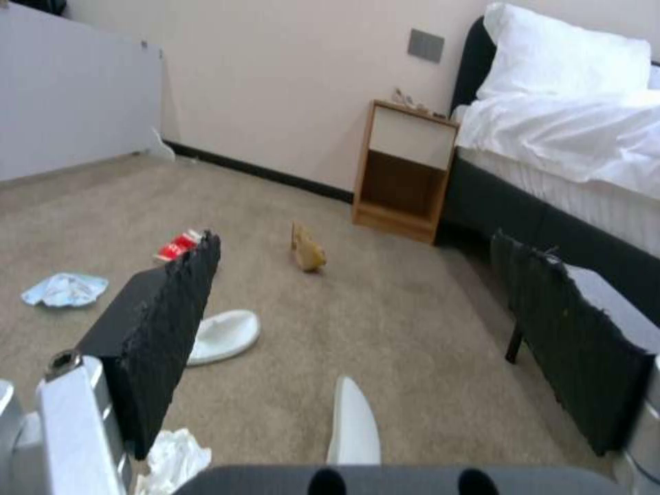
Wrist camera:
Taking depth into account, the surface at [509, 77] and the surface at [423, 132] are 0.43 meters apart.
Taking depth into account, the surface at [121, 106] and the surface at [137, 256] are 0.90 meters apart.
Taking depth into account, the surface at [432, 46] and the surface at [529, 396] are 1.38 meters apart.
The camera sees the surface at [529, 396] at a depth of 0.80 meters.
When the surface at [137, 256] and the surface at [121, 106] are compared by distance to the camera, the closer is the surface at [137, 256].
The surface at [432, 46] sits 1.71 meters from the camera.
